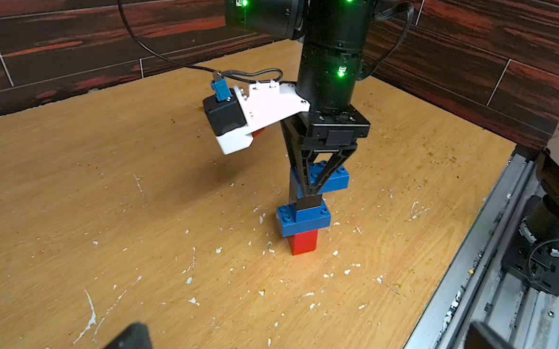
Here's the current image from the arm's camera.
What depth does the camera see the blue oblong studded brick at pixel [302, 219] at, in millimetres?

384

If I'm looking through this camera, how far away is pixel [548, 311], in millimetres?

392

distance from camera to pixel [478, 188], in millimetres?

560

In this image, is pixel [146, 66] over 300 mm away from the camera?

yes

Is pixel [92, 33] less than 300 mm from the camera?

no

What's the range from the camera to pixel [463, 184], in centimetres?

56.4

